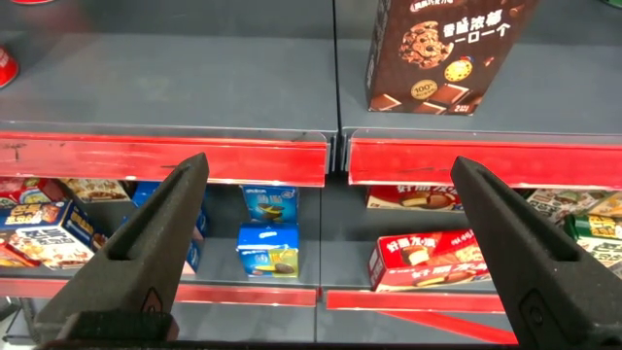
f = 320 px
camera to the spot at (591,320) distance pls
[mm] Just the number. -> 63
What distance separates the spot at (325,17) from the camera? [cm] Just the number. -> 37.7
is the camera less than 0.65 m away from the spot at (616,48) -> Yep
